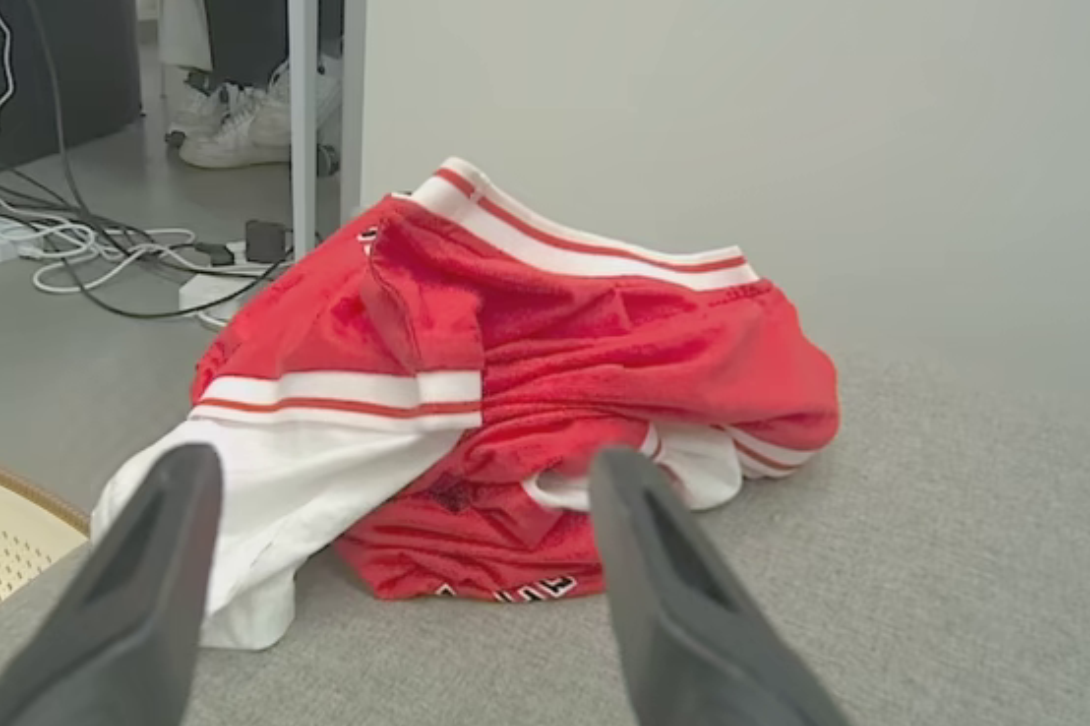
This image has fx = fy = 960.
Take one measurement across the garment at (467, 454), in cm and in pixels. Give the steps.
True span ≈ 13.9 cm
Opposite edges: (335, 234), (553, 596)
Span in pixels = √((553 − 335)² + (596 − 234)²) = 423 px
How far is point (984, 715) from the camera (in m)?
0.261
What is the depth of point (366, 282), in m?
0.290
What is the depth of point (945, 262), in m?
0.761
